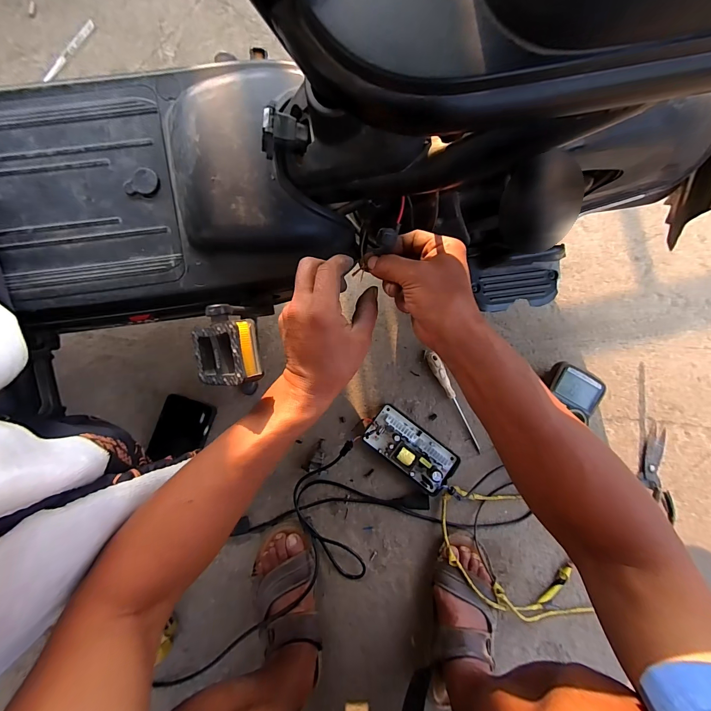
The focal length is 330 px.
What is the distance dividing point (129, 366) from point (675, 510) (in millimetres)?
1030

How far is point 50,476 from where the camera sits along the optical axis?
24.0 cm

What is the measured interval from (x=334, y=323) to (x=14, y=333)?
317 mm

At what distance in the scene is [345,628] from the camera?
572 millimetres

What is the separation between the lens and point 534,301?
48.5 cm

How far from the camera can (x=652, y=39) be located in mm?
143

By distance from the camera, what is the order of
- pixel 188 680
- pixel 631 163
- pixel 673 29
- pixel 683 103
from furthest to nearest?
1. pixel 188 680
2. pixel 631 163
3. pixel 683 103
4. pixel 673 29

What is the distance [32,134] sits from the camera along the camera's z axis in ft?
1.168

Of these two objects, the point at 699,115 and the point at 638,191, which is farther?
the point at 638,191

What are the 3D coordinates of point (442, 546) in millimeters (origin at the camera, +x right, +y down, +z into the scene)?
(150, 330, 576)

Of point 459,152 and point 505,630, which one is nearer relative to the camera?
point 459,152

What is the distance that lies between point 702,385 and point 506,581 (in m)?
0.525

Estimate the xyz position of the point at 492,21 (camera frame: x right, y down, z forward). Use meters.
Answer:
(0.060, -0.145, 0.146)

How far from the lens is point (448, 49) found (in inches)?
5.75

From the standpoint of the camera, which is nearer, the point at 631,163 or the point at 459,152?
the point at 459,152

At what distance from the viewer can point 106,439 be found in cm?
35.3

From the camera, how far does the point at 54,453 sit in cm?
26.8

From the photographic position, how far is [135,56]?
729 mm

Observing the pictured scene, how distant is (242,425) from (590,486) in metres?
0.313

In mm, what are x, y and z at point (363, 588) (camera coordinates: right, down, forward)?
(14, 403, 577)

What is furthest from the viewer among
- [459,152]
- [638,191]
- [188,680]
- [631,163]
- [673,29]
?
[188,680]

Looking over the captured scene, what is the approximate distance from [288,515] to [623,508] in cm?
49.5

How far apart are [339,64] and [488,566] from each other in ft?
2.236
